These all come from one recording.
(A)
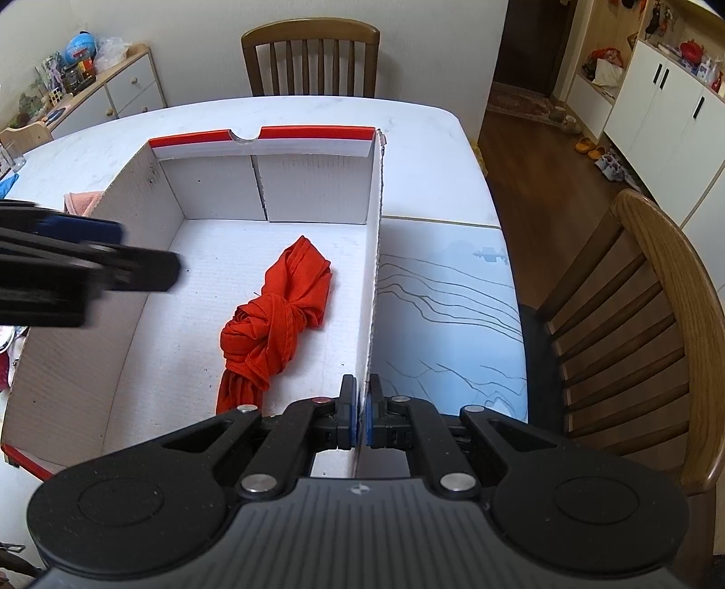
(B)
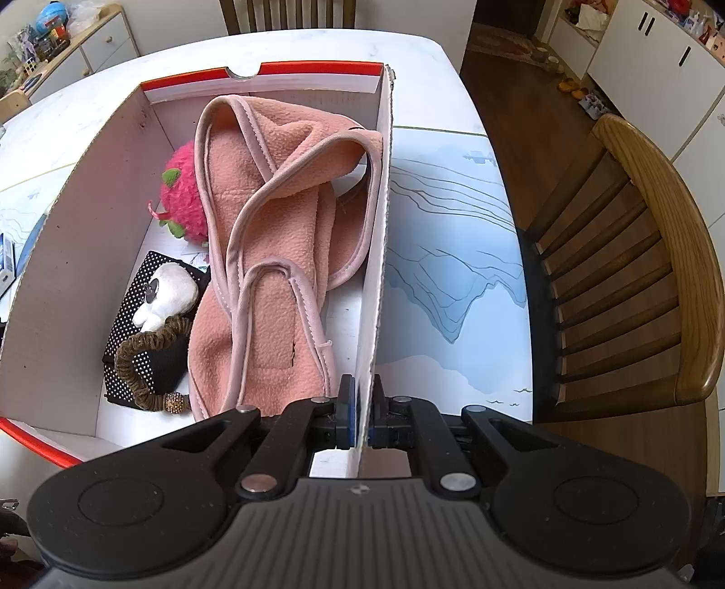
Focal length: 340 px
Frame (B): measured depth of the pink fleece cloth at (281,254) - 175 mm
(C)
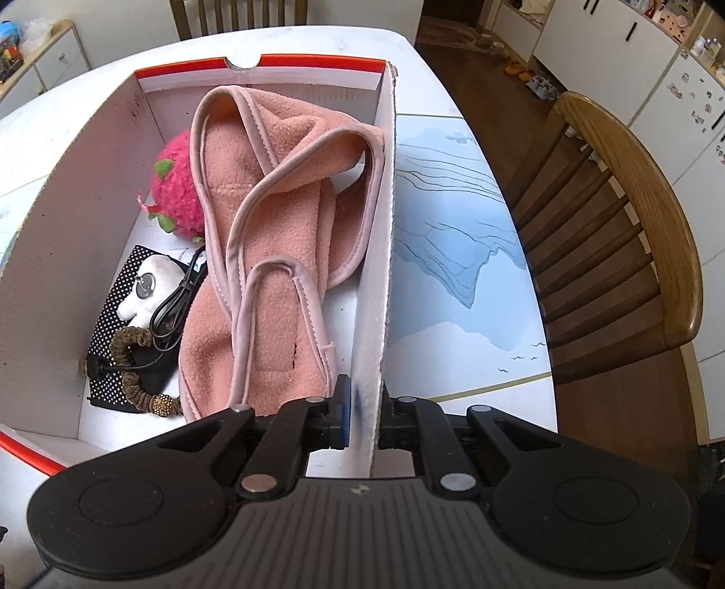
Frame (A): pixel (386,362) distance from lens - 243 mm
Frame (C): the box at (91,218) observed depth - 165 mm
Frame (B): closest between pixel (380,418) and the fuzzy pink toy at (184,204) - Pixel (380,418)
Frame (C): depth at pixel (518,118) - 1549 mm
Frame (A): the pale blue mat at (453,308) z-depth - 268 mm
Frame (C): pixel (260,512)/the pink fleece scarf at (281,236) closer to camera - Pixel (260,512)
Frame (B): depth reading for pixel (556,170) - 1280 mm
